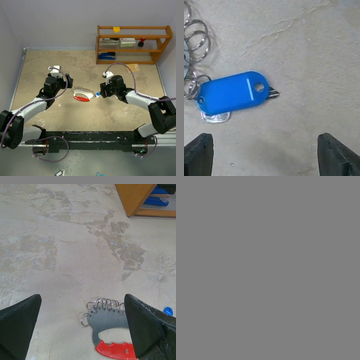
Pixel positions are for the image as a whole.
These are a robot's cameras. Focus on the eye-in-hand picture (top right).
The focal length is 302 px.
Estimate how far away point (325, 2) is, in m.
0.185
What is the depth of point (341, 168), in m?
0.102
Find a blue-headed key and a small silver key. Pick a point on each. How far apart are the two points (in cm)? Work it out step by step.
Blue-headed key: at (234, 95), depth ~ 19.2 cm
Small silver key: at (218, 117), depth ~ 19.9 cm
Difference in the image plane ~ 1.8 cm
Depth difference = 19.9 - 19.2 = 0.7 cm
Straight-line distance = sqrt(difference in the image plane**2 + depth difference**2) = sqrt(1.8**2 + 0.7**2) = 1.9 cm
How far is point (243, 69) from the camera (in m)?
0.195
